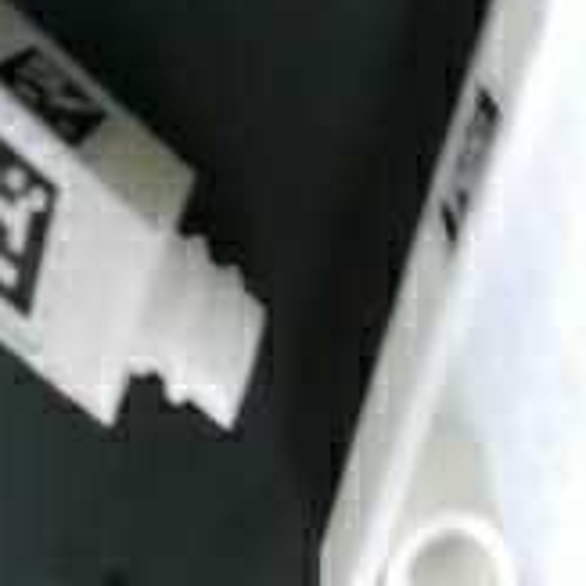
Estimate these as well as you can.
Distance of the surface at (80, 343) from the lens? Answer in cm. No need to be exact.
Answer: 13
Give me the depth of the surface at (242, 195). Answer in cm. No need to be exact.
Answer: 15
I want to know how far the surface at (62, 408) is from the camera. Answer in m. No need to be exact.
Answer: 0.17
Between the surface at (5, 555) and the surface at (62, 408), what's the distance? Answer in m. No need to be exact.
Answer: 0.04
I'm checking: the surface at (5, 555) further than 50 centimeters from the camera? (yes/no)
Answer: No
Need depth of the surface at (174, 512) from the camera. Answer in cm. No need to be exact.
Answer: 18
